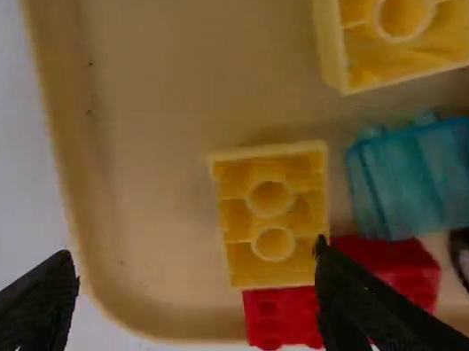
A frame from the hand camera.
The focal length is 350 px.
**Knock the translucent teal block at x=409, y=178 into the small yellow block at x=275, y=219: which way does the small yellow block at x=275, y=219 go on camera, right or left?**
Left.

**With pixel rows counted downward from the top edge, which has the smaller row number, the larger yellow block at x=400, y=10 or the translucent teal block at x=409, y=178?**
The larger yellow block.

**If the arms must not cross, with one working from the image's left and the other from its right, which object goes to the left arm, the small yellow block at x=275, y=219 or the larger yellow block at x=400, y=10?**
The small yellow block.

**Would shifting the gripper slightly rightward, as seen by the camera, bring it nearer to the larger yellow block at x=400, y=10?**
Yes.

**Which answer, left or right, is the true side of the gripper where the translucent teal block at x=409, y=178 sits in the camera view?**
Right.

